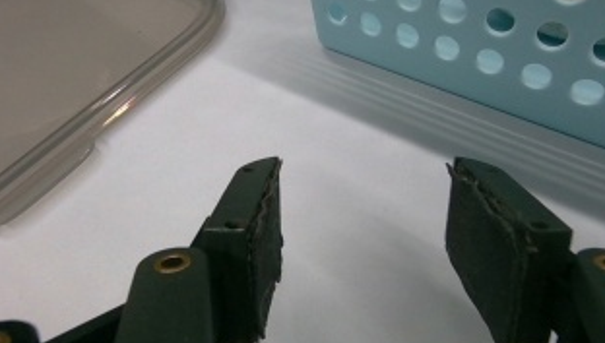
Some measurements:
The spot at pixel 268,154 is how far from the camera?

~15.2 centimetres.

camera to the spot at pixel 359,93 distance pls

~16.3 centimetres.

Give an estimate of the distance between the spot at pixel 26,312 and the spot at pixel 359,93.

~13.1 centimetres.

